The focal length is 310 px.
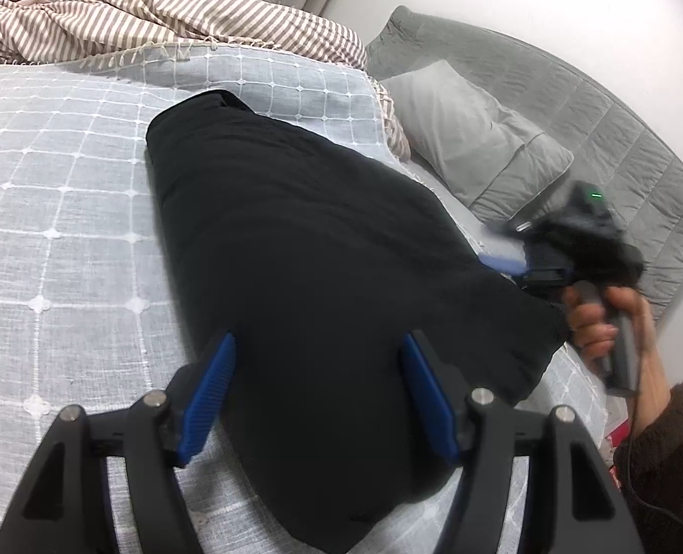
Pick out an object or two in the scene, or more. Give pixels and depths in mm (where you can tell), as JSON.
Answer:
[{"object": "striped duvet", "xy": [139, 18]}, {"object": "black garment", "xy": [330, 264]}, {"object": "grey pillow", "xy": [472, 134], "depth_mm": 656}, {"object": "bed", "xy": [28, 224]}]

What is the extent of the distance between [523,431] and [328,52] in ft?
2.704

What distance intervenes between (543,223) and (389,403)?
0.198m

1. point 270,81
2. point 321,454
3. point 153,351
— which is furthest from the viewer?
point 270,81

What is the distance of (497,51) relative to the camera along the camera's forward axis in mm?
656

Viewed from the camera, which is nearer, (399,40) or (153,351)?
(153,351)

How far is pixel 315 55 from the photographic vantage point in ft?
1.991

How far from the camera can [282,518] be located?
9.6cm

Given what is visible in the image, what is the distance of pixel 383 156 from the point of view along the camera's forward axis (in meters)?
0.617

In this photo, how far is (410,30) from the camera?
869 millimetres

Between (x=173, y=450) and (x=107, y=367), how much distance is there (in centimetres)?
10.5

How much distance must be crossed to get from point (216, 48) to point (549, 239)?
621mm

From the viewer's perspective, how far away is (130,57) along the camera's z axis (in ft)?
1.128

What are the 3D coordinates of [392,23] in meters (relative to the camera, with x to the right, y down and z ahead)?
(0.231, -1.034, 0.929)

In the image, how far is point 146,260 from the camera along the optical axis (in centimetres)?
18.6

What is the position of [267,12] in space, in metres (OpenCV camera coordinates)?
(-0.155, -0.590, 0.478)

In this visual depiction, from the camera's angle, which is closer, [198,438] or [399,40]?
[198,438]

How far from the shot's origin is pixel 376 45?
39.82 inches
